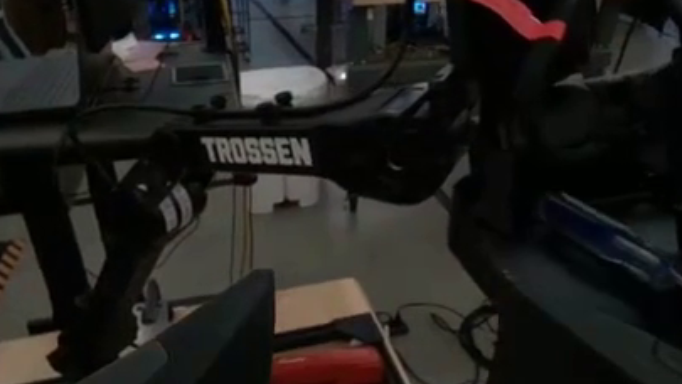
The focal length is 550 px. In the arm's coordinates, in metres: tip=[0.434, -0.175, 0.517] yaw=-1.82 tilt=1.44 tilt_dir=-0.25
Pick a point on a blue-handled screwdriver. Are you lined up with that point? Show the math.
Blue-handled screwdriver: at (613, 258)
Where the gripper would land if lowered vertically: below the picture
Offset right in the picture ~ 0.158 m
Offset up in the picture ~ 0.182 m
Picture right, in the arm's axes = (cos(yaw), sin(yaw)) = (cos(-1.82), sin(-1.82)) = (-0.247, -0.969)
Picture up, in the arm's axes = (-sin(yaw), cos(yaw)) = (0.969, -0.247)
Move = offset right * picture right + offset up * picture up = 0.158 * (-0.247, -0.969) + 0.182 * (0.969, -0.247) = (0.137, -0.198) m
Target = tip + move = (0.434, -0.175) + (0.137, -0.198) = (0.571, -0.373) m
Length of the move = sqrt(0.137**2 + (-0.198)**2) = 0.241 m
Lined up (within 0.02 m)? 0.241 >= 0.02, so no
